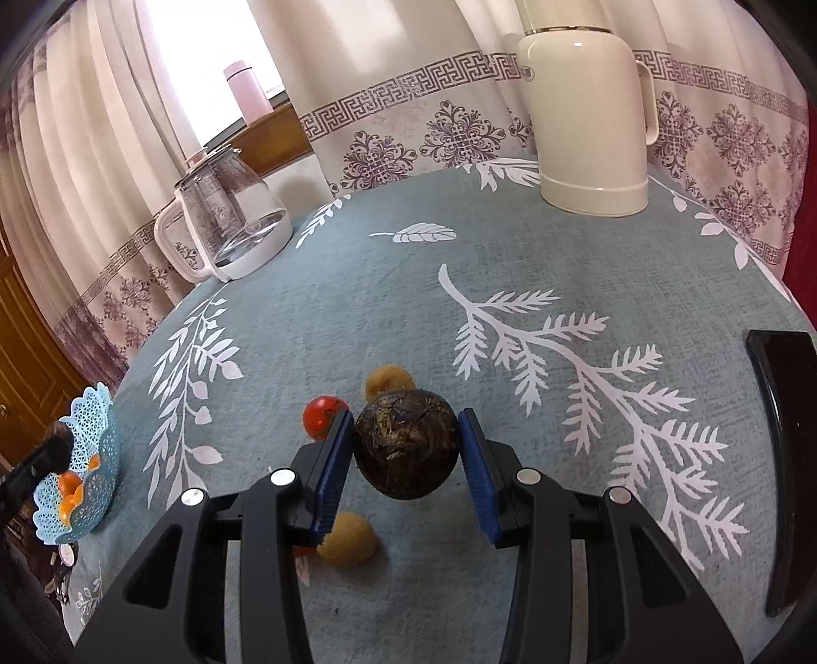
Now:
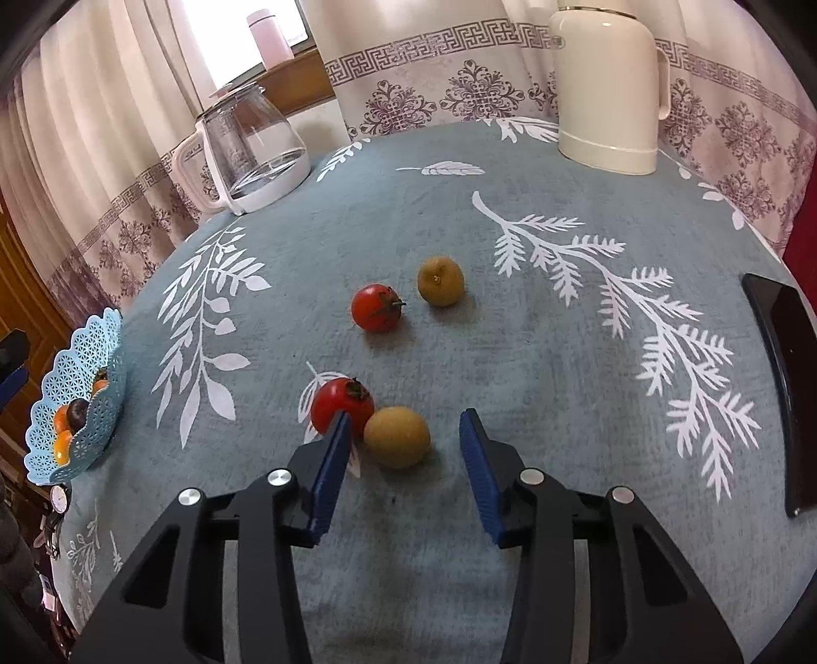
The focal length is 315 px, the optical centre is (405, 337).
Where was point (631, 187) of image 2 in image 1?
[619, 235]
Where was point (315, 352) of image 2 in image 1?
[276, 458]
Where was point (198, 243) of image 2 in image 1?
[186, 313]
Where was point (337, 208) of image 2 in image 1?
[308, 286]
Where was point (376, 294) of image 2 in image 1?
[322, 412]
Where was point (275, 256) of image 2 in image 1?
[248, 341]
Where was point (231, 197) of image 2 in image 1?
[215, 265]
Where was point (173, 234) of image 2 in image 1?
[171, 292]
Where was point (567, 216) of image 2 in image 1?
[542, 288]
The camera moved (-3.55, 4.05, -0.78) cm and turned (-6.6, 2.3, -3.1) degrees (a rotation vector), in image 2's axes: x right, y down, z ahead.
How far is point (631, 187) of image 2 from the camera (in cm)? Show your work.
In image 1: (619, 235)
Lens distortion: too large to triangulate
Estimated depth ≈ 21.1 cm
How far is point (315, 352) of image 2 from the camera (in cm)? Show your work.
In image 1: (276, 458)
Lens distortion: too large to triangulate
Estimated depth ≈ 18.2 cm
